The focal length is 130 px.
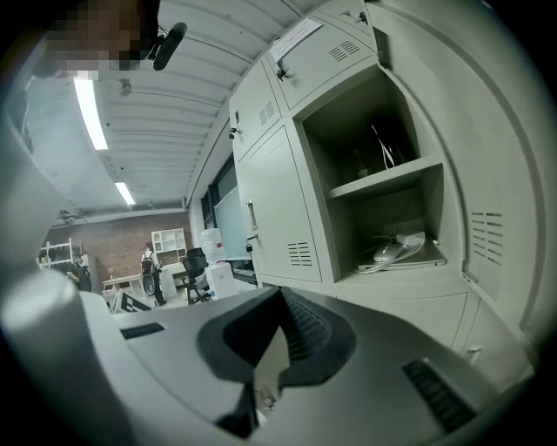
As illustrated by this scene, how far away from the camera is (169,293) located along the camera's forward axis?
2.88m

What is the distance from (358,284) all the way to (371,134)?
0.42m

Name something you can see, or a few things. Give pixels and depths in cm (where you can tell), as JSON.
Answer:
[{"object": "brick wall", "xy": [114, 234]}, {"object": "office chair", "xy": [193, 262], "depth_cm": 213.2}]

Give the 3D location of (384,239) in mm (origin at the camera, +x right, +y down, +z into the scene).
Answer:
(403, 69, 434)

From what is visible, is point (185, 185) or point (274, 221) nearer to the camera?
point (274, 221)

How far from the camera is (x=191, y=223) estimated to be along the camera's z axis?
150.51 inches

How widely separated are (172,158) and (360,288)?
3.27 m

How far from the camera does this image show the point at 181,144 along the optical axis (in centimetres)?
179.9

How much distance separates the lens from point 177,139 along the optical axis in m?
1.66

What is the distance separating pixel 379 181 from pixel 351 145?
0.38 meters

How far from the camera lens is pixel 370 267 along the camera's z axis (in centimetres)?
26.9

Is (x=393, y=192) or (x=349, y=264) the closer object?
(x=349, y=264)

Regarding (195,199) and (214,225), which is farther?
(195,199)

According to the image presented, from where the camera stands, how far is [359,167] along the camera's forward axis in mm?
484

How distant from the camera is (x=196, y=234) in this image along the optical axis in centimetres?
345.8

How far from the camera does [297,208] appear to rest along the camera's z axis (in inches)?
12.51

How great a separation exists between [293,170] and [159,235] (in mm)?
4905

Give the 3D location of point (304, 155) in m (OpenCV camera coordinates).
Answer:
(0.054, -0.156, 0.285)
